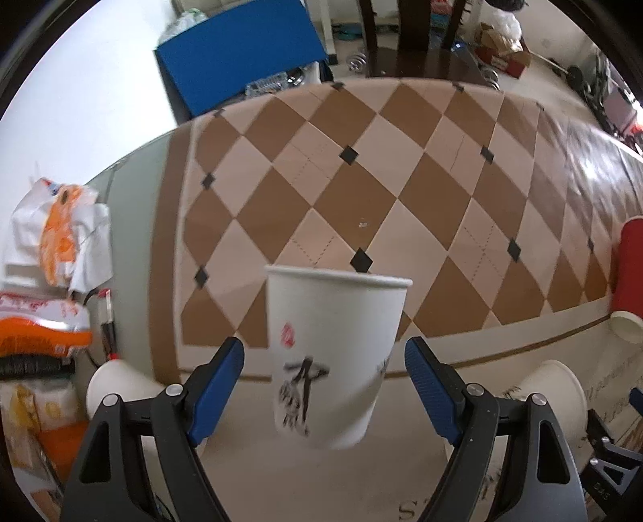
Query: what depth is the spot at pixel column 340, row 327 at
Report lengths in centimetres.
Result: approximately 9.2 cm
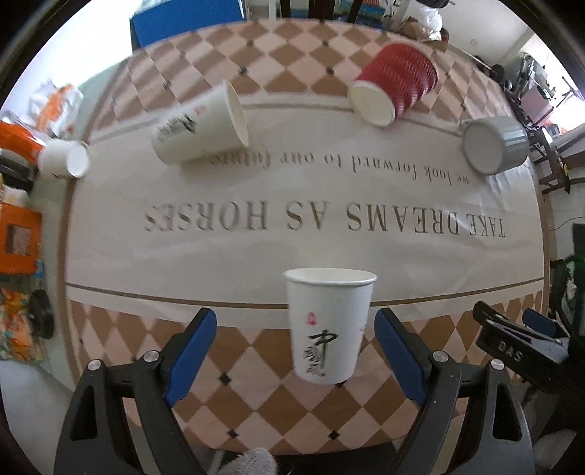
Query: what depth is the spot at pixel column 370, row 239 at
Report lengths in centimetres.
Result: approximately 21.5 cm
